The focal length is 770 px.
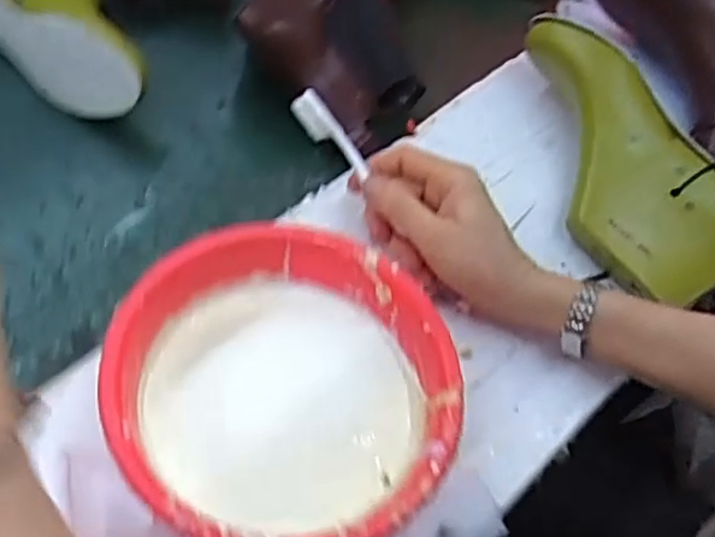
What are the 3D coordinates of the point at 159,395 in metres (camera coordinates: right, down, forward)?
(-0.116, 0.075, 0.446)

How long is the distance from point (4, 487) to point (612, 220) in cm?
43.3

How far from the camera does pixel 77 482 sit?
431mm

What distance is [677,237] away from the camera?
21.76 inches

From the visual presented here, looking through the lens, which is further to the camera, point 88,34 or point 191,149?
point 191,149

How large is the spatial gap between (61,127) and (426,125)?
0.979ft

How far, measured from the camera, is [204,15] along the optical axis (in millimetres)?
729

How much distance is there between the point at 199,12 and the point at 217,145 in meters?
0.171

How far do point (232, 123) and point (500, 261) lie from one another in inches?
10.66

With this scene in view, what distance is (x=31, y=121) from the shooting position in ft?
1.997

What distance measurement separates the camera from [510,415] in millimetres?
510

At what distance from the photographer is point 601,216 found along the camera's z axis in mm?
558

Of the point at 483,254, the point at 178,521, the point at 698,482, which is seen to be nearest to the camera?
the point at 178,521

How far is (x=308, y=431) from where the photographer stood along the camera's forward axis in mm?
457

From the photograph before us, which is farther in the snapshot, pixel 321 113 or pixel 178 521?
pixel 321 113

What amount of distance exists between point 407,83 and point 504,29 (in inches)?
7.71

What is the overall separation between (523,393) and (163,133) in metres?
0.342

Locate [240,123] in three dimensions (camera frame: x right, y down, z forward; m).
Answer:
(-0.101, -0.124, 0.652)

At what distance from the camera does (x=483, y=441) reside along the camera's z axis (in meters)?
0.501

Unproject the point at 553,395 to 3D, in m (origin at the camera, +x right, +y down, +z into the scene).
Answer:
(0.127, 0.083, 0.517)

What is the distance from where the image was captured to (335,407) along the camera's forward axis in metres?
0.464

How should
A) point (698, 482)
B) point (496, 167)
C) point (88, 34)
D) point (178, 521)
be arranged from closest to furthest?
point (178, 521)
point (88, 34)
point (496, 167)
point (698, 482)
